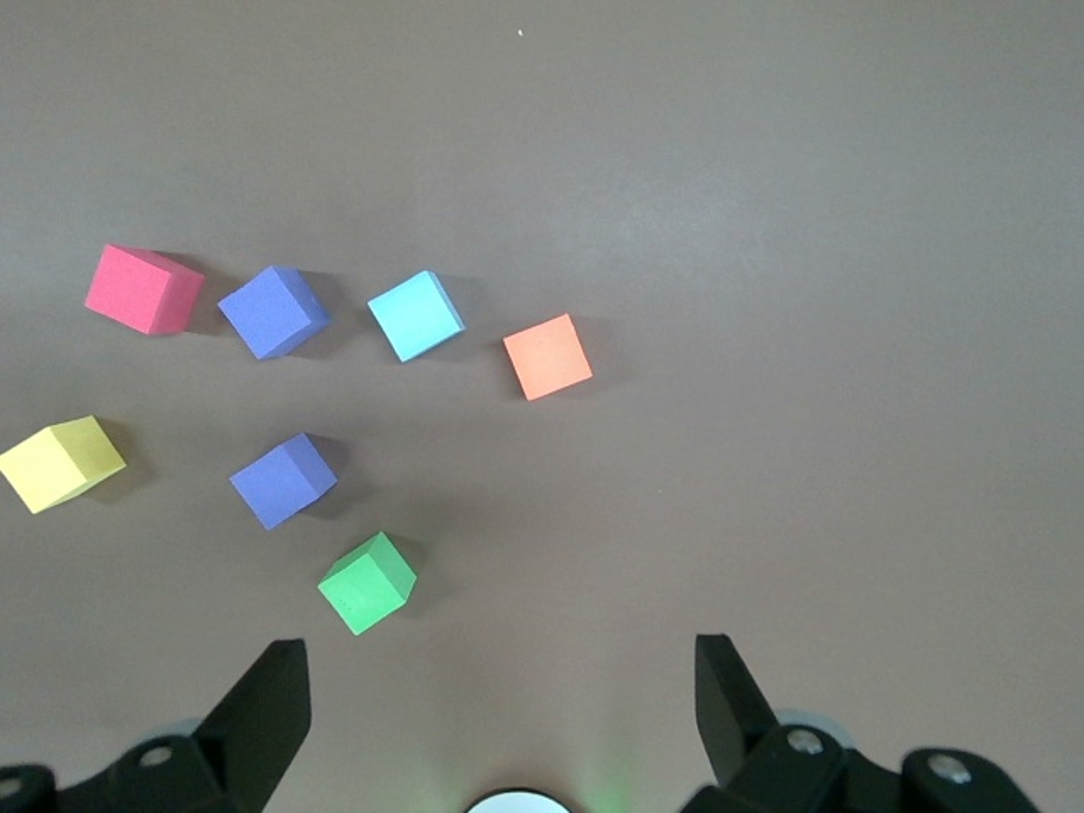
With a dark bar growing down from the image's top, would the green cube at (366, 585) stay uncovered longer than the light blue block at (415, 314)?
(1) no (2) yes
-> (2)
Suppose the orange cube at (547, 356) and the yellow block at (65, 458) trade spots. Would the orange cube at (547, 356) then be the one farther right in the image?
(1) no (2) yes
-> (1)
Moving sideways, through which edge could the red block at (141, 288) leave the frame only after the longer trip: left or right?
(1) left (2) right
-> (2)
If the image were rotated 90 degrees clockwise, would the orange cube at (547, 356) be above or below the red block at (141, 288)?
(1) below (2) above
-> (1)
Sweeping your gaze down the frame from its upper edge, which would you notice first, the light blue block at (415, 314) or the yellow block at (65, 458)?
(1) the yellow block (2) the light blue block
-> (2)
